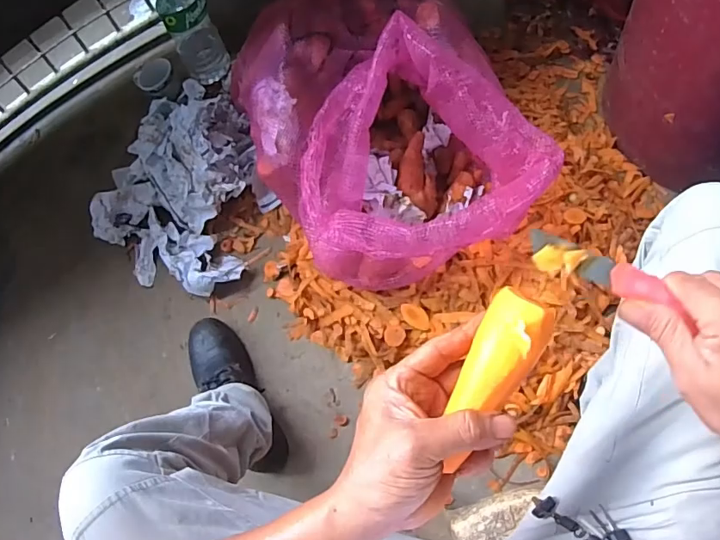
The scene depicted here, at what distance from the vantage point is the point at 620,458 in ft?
1.314

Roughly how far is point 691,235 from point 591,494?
25.1 cm

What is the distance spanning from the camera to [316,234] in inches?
30.17

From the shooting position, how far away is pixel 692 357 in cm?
25.4

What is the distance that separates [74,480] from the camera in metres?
0.384

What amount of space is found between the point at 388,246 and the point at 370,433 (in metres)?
0.442

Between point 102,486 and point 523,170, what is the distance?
25.86 inches

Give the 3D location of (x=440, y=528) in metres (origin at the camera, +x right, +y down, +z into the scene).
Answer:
(0.086, 0.314, 0.582)

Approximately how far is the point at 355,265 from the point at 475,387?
520 millimetres

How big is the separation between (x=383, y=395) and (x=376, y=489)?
5.8 cm

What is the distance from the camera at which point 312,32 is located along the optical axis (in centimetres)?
82.1

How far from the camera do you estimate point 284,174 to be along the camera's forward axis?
2.685 feet

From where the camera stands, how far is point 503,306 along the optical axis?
30.4 cm

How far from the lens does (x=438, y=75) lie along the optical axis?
69.6cm

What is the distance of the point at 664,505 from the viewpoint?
0.354 meters

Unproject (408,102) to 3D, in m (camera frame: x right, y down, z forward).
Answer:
(0.083, -0.309, 0.941)

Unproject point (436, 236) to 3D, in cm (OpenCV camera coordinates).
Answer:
(10.2, -4.5, 70.0)
